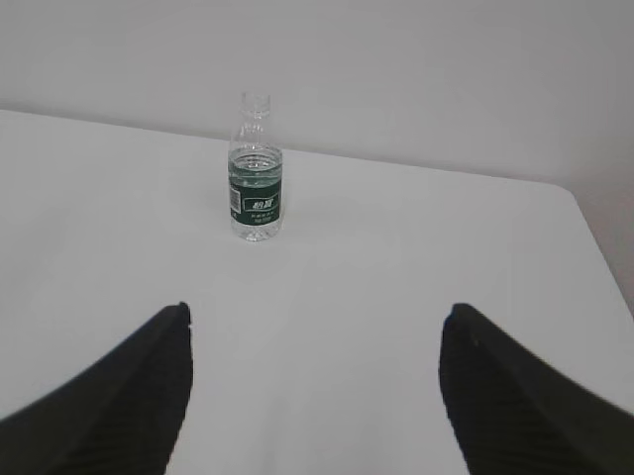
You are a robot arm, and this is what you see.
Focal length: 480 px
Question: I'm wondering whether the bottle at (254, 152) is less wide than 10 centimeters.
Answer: Yes

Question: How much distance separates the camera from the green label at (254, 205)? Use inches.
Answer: 21.2 inches

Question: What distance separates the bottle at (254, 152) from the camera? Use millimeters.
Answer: 513 millimeters

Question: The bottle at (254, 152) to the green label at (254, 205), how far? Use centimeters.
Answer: 6.1 centimeters

